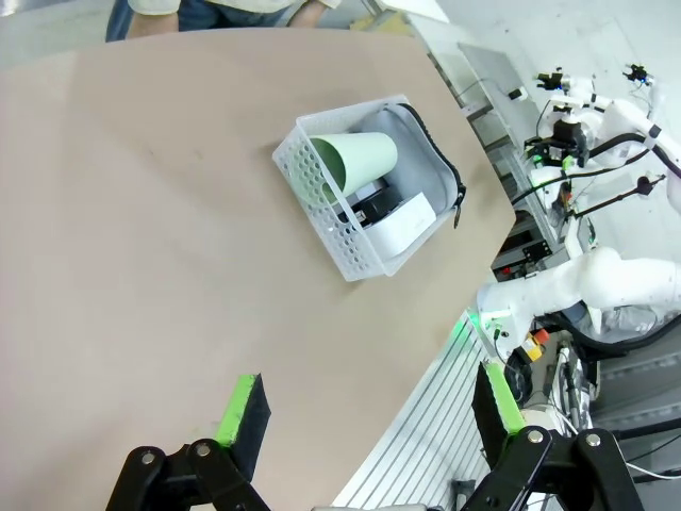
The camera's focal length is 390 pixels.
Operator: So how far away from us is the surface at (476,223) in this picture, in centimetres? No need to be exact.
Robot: about 82 cm
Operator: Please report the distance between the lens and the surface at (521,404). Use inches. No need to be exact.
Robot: about 40 in
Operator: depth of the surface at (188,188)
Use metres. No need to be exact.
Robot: about 0.39 m
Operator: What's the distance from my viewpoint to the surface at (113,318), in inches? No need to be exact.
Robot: about 12 in
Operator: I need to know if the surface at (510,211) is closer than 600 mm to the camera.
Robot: no
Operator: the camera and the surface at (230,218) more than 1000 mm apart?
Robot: no
